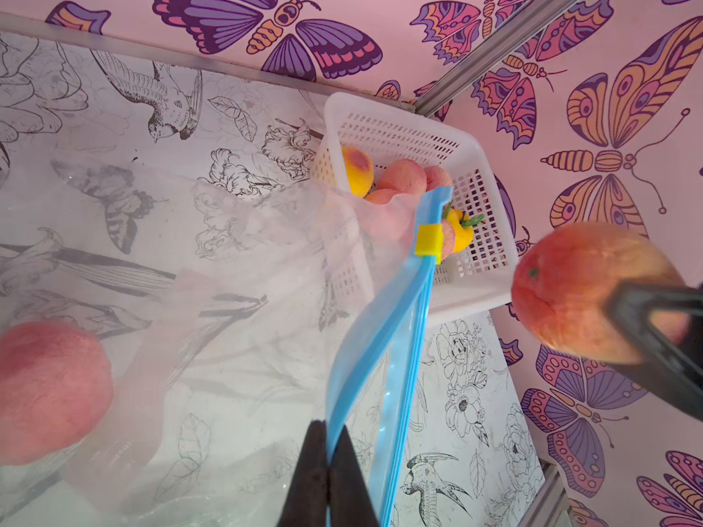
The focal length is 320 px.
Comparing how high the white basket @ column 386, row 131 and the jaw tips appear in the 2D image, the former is higher.
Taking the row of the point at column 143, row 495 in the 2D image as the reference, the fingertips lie above it.
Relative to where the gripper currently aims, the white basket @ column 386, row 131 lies 75 millimetres to the right and 42 millimetres up.
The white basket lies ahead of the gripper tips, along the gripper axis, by 377 millimetres.
